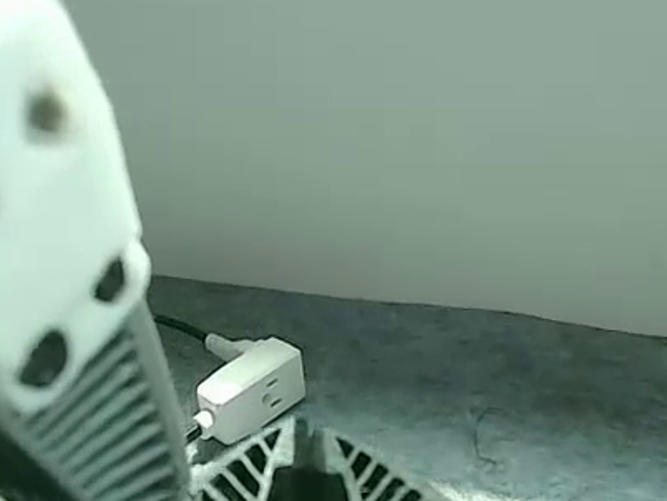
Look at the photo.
The spot at (324,447) is at a depth of 11.4 cm.
The estimated distance from the spot at (324,447) to the spot at (317,0) is 20.9 cm.
The camera's distance to the spot at (317,0) comes out to 28.4 cm.
The spot at (525,289) appears at a camera distance of 29.9 cm.
